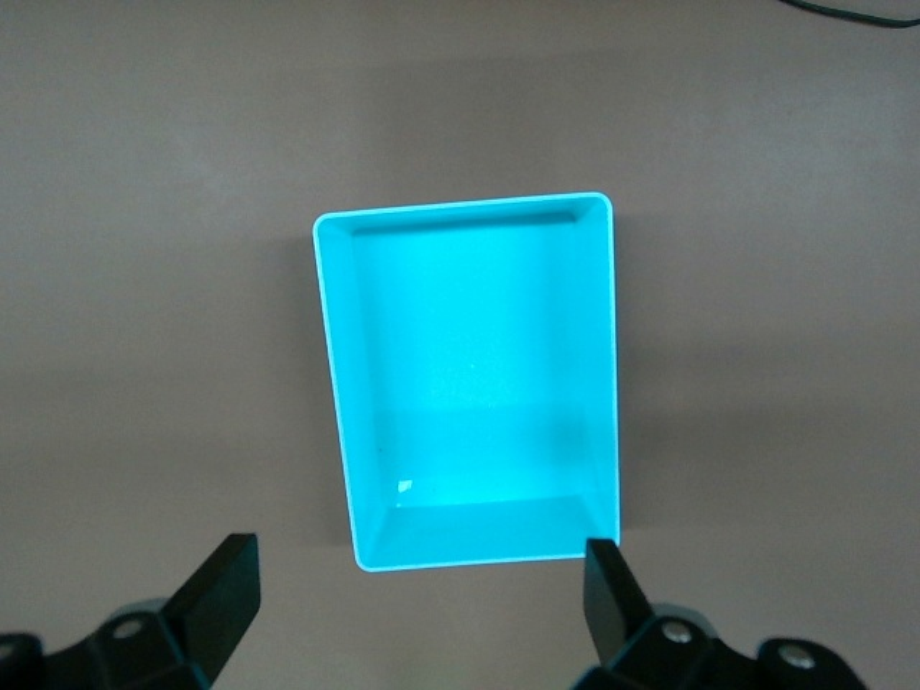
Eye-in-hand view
Input: left or right to line up w/ the turquoise bin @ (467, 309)?
Output: right
Input: 30 in forward along the gripper axis — would that still leave it short of the turquoise bin?
Output: no
